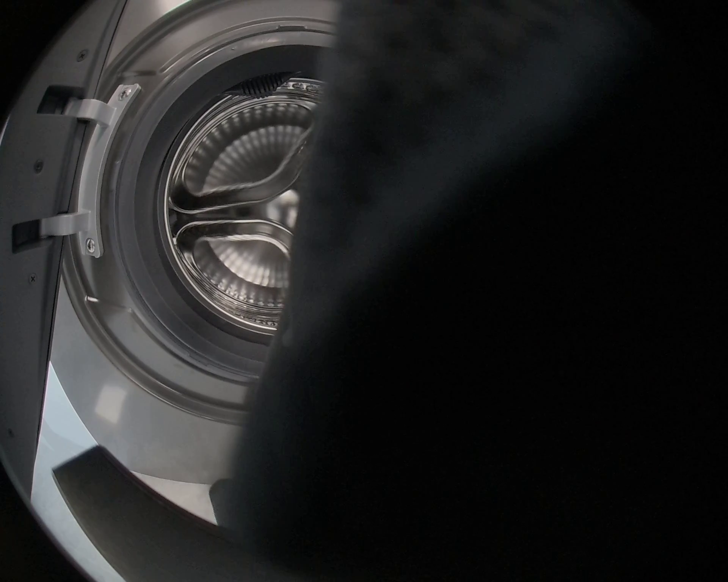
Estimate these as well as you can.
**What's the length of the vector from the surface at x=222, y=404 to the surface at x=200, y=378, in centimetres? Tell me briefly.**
Straight line: 4.1 cm.

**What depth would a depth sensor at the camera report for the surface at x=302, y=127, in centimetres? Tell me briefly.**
Somewhere near 34.4 cm.

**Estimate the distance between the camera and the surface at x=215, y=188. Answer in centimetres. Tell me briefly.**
The surface at x=215, y=188 sits about 31.1 cm away.

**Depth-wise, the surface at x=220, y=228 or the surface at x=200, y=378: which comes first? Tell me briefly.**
Closer: the surface at x=200, y=378

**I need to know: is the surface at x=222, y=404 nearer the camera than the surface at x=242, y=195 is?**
yes

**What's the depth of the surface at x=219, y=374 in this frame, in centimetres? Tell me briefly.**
It's roughly 15.6 cm from the lens.

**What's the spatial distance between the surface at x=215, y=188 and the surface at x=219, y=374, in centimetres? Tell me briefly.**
Looks like 36.4 cm.

